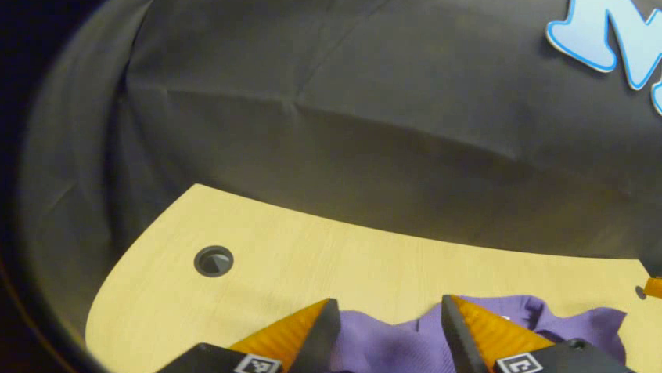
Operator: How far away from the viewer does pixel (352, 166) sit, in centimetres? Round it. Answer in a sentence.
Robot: In this image, the depth of pixel (352, 166) is roughly 34 cm.
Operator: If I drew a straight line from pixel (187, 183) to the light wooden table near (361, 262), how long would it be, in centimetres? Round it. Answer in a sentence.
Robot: The straight-line distance between pixel (187, 183) and the light wooden table near (361, 262) is 43 cm.
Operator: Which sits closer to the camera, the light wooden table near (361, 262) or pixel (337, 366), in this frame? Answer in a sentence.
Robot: Between the light wooden table near (361, 262) and pixel (337, 366), the one that comes first in depth is pixel (337, 366).
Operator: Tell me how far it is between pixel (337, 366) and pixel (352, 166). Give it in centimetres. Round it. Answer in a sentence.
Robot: The Euclidean distance from pixel (337, 366) to pixel (352, 166) measures 27 cm.
